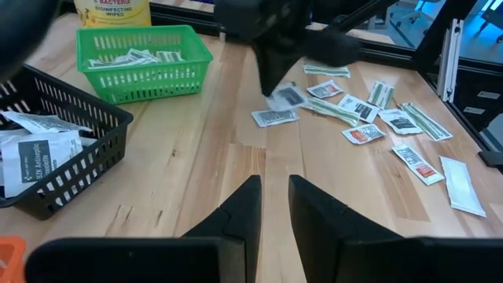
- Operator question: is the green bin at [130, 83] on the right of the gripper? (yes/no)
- no
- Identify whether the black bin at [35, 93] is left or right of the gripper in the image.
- left
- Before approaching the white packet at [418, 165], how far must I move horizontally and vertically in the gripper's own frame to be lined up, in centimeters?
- 20.1 centimeters right, 8.1 centimeters down
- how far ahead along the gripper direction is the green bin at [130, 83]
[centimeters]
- 21.7 centimeters
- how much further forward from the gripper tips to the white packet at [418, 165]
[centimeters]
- 20.0 centimeters
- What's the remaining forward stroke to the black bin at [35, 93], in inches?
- 7.3 inches
